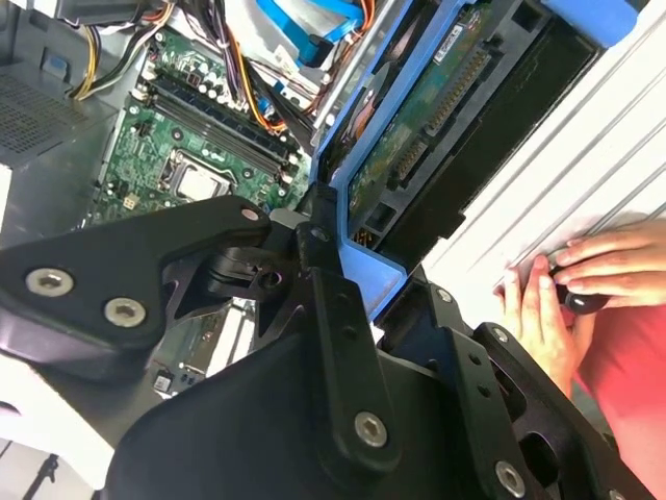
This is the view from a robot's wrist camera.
[INFO] pixel column 614, row 317 depth estimate: 58 centimeters
[INFO] pixel column 535, row 393–pixel column 614, row 317 distance: 59 centimeters
[INFO] viewer distance to pixel column 126, row 81: 38 centimeters
